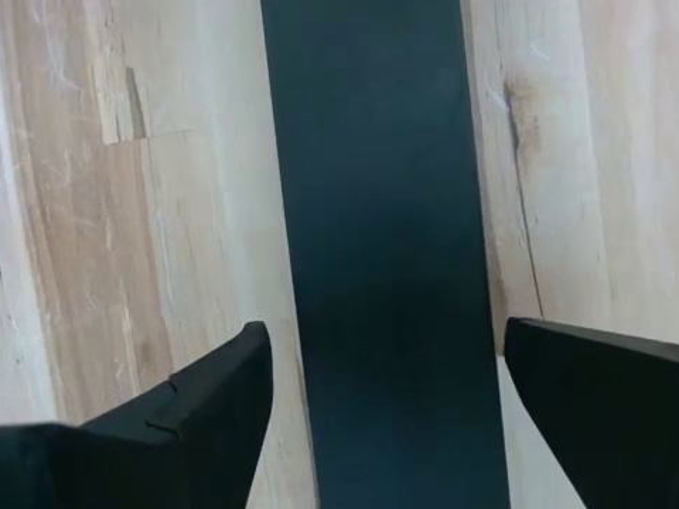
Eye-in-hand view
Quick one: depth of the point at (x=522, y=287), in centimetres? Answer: 16.2 cm
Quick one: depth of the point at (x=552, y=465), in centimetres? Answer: 16.3 cm
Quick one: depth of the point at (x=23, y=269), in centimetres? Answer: 18.6 cm
